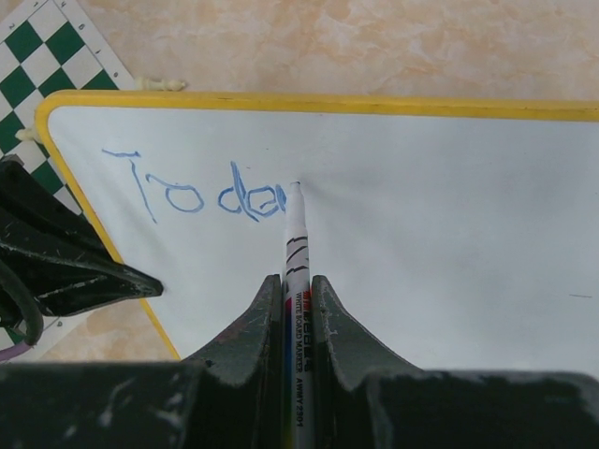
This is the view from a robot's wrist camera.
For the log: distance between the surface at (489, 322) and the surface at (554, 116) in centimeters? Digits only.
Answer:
13.3
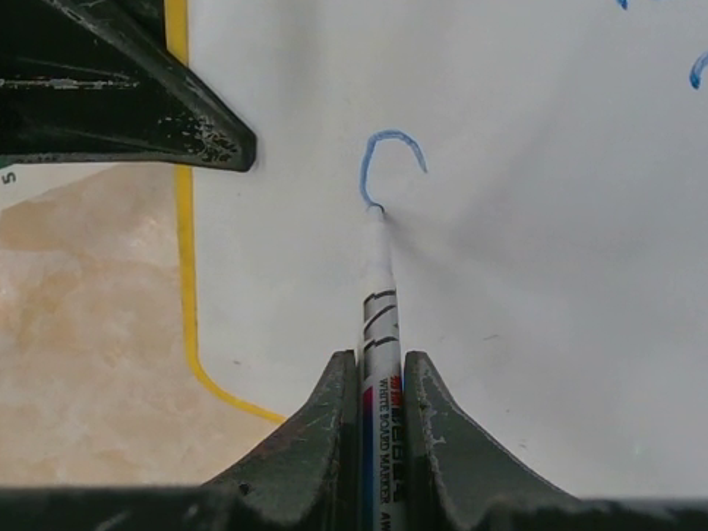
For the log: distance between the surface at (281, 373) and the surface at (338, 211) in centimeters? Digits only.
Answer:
9.3
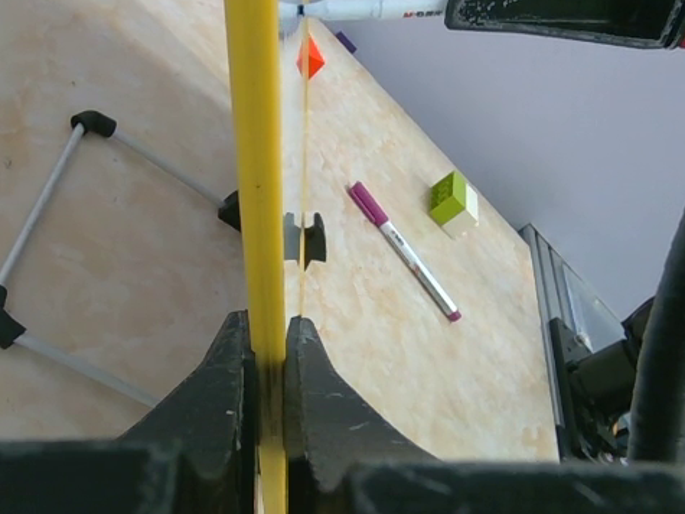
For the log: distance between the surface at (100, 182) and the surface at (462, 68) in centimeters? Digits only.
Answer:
61.2
